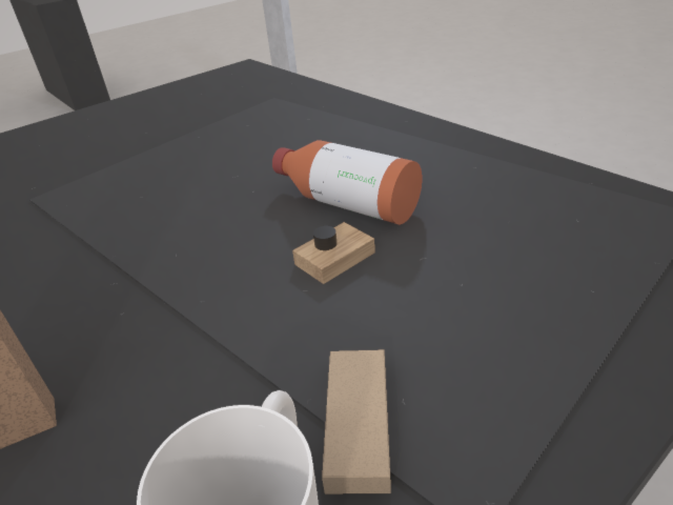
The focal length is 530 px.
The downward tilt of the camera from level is 36 deg.
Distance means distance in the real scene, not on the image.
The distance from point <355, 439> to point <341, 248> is 0.200 m.
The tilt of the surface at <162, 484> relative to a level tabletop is 89 deg.
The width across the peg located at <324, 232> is 0.021 m.
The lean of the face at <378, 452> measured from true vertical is 90 deg.
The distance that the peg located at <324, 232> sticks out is 0.013 m.
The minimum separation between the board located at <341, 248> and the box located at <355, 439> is 0.098 m.
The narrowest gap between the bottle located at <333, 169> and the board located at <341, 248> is 0.024 m.
